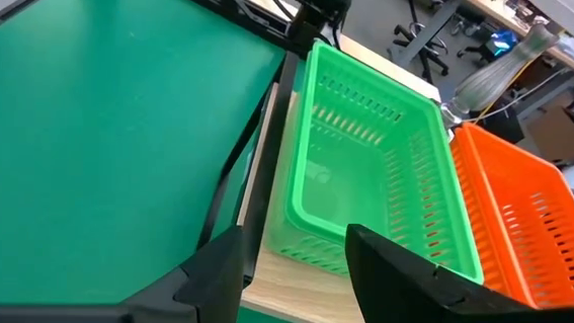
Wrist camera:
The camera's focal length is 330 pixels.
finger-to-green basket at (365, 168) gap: 0.181 m
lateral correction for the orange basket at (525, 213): right
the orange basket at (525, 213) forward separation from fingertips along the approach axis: 0.164 m
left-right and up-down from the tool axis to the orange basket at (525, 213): 0.222 m to the right / 0.072 m down
